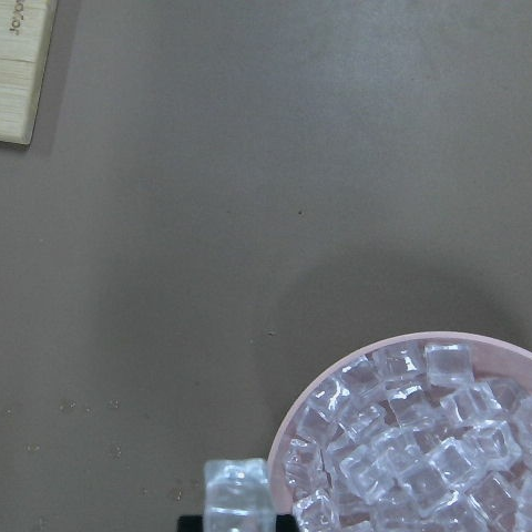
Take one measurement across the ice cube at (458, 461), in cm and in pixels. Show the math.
True size ≈ 2.4 cm
Edges: (442, 476), (472, 450)
Apparent size = √((472 - 442)² + (476 - 450)²) = 40 px
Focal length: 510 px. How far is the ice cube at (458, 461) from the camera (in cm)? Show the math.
Depth = focal length · true size / apparent size = 510 · 2.4 / 40 = 30.6 cm
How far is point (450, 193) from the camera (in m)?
0.376
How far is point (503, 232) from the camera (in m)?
0.369
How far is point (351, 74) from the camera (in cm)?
39.1
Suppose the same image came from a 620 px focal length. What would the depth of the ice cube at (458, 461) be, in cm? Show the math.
Depth = focal length · true size / apparent size = 620 · 2.4 / 40 = 37.2 cm
